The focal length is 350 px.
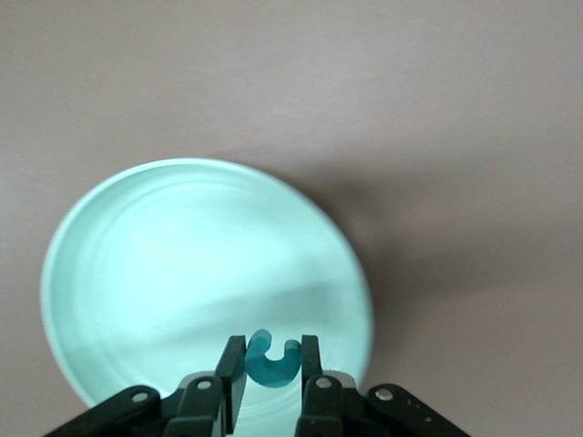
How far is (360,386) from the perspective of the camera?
23.0 centimetres

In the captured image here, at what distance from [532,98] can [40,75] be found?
28.2 centimetres

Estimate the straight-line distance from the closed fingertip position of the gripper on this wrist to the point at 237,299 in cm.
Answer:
6.4

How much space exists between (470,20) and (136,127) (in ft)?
0.64

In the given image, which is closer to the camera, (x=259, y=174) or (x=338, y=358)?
(x=259, y=174)

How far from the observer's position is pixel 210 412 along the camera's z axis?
98 millimetres

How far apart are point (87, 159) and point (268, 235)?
0.404 ft

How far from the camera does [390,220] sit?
0.21m

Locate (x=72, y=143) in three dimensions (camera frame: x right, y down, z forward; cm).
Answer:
(-13.8, -4.9, 21.7)

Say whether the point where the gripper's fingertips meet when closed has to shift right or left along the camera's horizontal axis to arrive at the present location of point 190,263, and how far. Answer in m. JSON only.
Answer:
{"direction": "left", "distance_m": 0.054}

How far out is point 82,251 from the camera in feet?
0.71

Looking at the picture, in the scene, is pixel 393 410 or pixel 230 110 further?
pixel 230 110

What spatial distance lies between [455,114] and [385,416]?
0.16m

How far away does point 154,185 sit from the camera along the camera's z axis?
0.20 meters

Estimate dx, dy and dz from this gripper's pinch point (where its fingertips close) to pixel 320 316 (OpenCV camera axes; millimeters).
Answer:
(26, -5, 51)

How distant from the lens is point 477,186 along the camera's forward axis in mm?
201

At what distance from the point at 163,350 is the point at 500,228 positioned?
0.740 feet

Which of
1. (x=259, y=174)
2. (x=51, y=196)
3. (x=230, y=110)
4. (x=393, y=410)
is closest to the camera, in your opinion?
(x=393, y=410)

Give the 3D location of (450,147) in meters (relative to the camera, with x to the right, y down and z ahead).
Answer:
(0.088, -0.043, 0.198)

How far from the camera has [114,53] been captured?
203 mm

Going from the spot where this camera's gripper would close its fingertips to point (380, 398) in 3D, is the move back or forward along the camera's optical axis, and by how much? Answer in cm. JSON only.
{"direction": "back", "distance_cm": 5.7}

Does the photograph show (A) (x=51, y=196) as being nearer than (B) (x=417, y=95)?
No

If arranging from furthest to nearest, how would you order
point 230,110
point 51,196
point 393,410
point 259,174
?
point 51,196 → point 230,110 → point 259,174 → point 393,410

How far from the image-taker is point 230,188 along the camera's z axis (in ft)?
0.66

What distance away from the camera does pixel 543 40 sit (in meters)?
0.18

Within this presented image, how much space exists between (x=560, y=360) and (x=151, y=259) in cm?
26.4

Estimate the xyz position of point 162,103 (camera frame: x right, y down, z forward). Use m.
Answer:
(-0.078, -0.070, 0.207)
